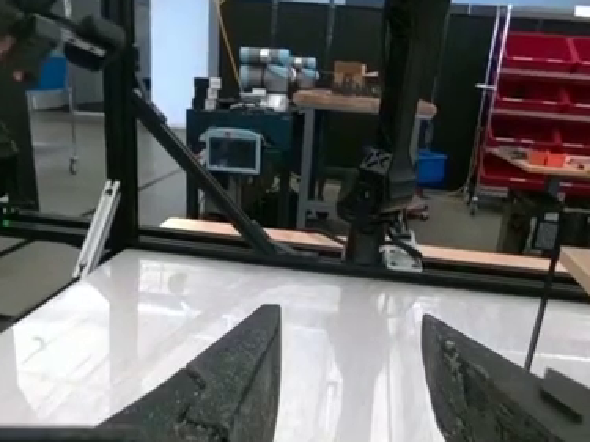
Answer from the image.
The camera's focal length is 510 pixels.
[request] What's the distance from my viewpoint to the spot at pixel (409, 183)? A rough figure will do. Write numbers in words.
[reply] twenty-seven inches
[request] Can you tell if the spot at pixel (496, 298) is closer to the camera than the spot at pixel (177, 235)? Write 1 for yes and 0 for no.
[reply] 1
[request] The spot at pixel (496, 298) to the spot at pixel (181, 389), how far? A rough figure will do. Write numbers in words.
[reply] twenty-six inches
